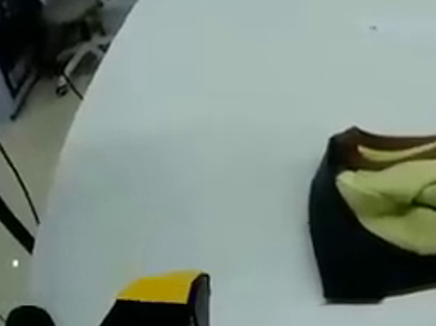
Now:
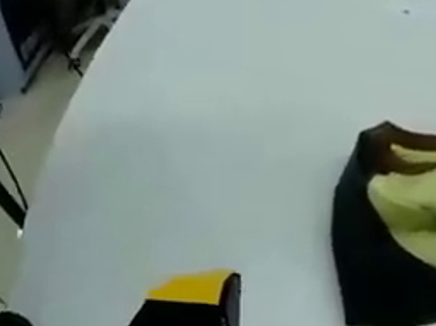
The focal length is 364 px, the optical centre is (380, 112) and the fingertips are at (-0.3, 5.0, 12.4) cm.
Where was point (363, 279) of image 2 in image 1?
[337, 258]
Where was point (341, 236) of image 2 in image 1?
[317, 224]
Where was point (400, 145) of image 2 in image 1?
[366, 147]
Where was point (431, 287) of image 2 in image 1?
[397, 263]
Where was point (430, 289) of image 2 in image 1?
[396, 265]
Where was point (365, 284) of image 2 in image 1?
[339, 262]
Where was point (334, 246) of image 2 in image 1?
[311, 232]
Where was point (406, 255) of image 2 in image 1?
[372, 236]
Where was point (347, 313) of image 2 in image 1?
[325, 286]
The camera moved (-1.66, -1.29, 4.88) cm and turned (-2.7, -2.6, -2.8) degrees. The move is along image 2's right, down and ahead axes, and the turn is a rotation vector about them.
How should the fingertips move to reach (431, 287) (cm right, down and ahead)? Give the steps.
Same point in image 1: (397, 263)
Lens distortion: too large to triangulate
Depth ≈ 23.3 cm
Right of the camera ≈ 3.6 cm
Down from the camera ≈ 12.3 cm
Offset = (right, down, depth) - fingertips = (3.6, 12.3, 23.3) - (-0.3, 5.0, 12.4) = (3.9, 7.3, 10.9) cm
Between the fingers? no
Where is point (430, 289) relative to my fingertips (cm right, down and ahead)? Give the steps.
Same point in image 1: (396, 265)
Lens distortion: too large to triangulate
Depth ≈ 23.3 cm
Right of the camera ≈ 3.5 cm
Down from the camera ≈ 12.5 cm
Offset = (right, down, depth) - fingertips = (3.5, 12.5, 23.3) - (-0.3, 5.0, 12.4) = (3.8, 7.5, 10.9) cm
Between the fingers? no
